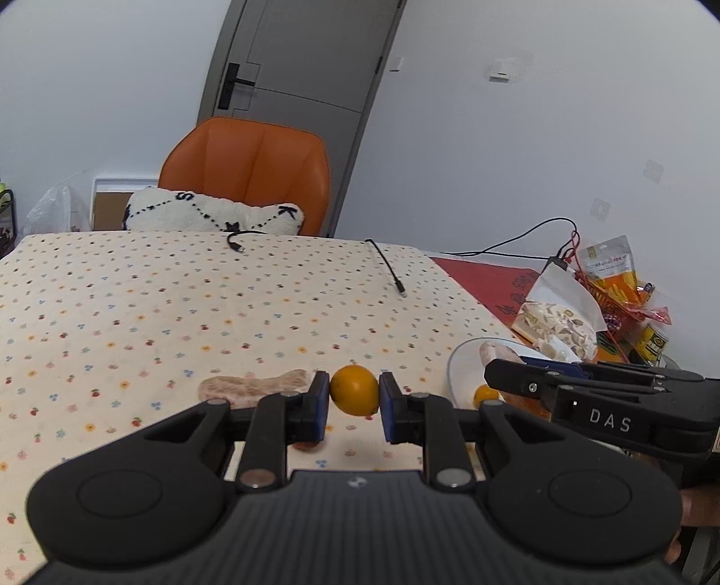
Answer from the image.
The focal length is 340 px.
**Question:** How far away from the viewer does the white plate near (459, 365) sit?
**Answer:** 30.0 cm

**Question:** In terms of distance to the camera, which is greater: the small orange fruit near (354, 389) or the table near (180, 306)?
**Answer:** the table

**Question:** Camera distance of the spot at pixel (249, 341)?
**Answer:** 29.4 cm

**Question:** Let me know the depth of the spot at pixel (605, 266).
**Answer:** 66.4 cm

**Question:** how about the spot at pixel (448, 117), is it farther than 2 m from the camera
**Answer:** no

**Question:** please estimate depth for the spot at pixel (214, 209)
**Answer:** 76.0 cm

